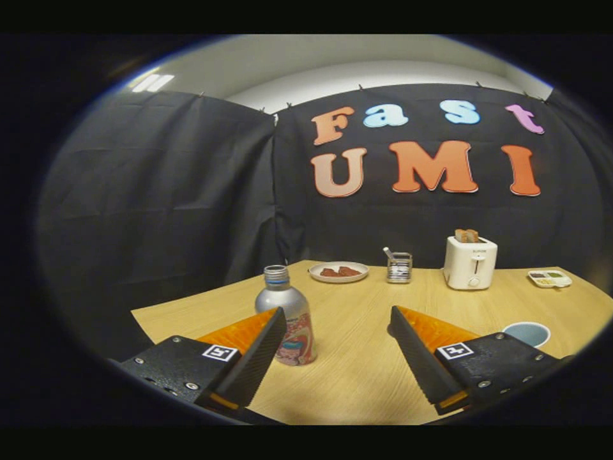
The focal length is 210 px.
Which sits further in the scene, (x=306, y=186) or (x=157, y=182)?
(x=306, y=186)

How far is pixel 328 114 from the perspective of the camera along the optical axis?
3.722ft

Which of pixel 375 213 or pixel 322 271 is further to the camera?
pixel 375 213

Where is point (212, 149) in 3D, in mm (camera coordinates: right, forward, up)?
(-582, 1090, 554)

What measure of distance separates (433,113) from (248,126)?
1175mm

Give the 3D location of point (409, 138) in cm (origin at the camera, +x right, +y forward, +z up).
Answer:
(47.9, 83.0, 51.8)

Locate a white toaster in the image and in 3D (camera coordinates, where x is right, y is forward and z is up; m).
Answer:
(470, 261), at (0.438, 0.432, -0.094)

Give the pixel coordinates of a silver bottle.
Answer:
[288,313]

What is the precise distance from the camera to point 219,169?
1147 mm

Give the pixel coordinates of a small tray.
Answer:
(549, 278)

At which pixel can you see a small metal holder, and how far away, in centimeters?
(399,267), 60.0 centimeters

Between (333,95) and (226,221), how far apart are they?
1150 millimetres

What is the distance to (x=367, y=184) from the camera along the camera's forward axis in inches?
40.22

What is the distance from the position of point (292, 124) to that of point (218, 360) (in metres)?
1.589

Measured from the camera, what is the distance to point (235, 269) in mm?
1289

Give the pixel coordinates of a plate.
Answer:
(338, 272)

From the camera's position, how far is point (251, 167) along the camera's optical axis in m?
1.333

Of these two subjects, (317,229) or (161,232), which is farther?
(317,229)

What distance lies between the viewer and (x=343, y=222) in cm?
114.5

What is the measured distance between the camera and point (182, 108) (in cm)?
86.9

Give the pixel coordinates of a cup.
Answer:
[526,333]

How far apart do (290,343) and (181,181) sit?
42.79 inches

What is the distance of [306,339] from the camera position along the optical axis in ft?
0.808
